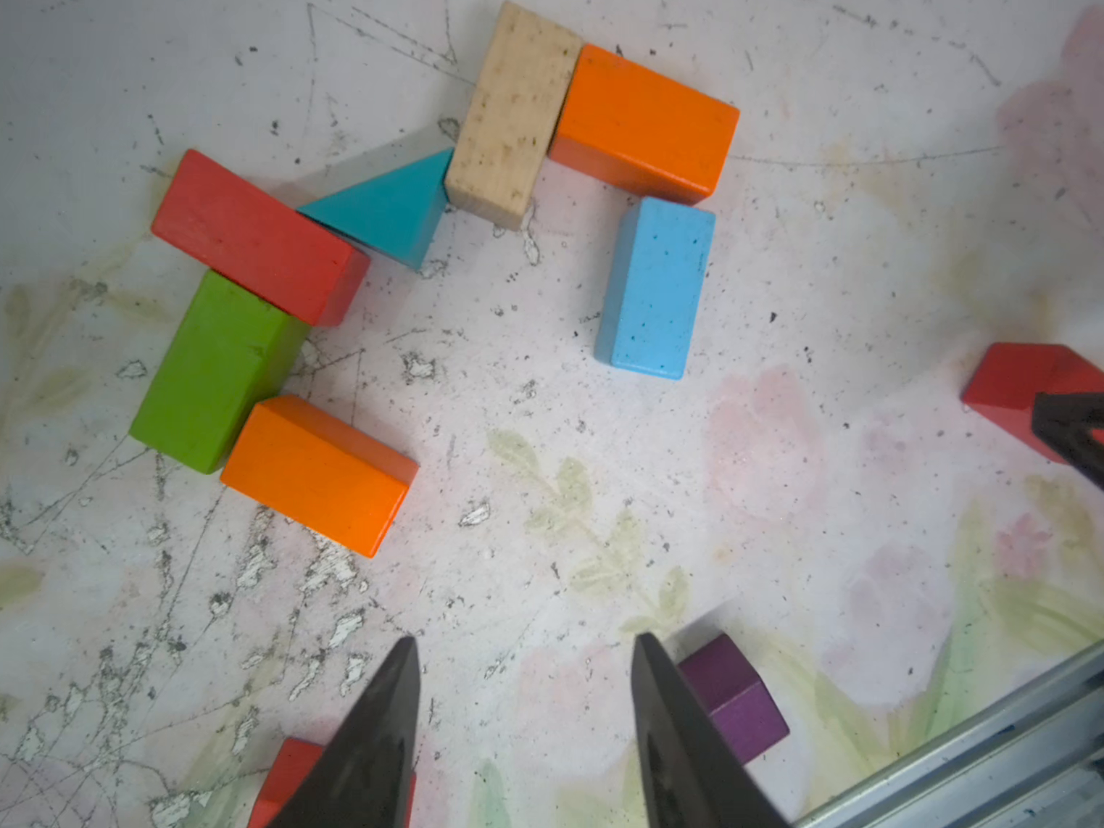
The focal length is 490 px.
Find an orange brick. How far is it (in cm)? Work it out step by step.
Pixel: (645, 132)
Edges: (566, 99), (722, 165)
Apparent size = √((722 - 566)² + (165 - 99)²) = 169 px
Actual size ≈ 5.9 cm
Depth = focal length · actual size / apparent size = 490 · 5.9 / 169 = 17.1 cm
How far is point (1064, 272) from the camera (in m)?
0.219
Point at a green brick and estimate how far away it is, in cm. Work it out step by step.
Pixel: (234, 349)
Edges: (178, 460), (259, 298)
Apparent size = √((259 - 178)² + (460 - 298)²) = 181 px
Actual size ≈ 6.0 cm
Depth = focal length · actual size / apparent size = 490 · 6.0 / 181 = 16.2 cm
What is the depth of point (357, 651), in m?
0.211
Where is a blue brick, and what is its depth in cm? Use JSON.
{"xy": [664, 231], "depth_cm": 17.4}
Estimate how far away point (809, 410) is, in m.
0.217
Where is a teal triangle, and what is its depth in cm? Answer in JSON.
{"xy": [388, 210], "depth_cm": 16.5}
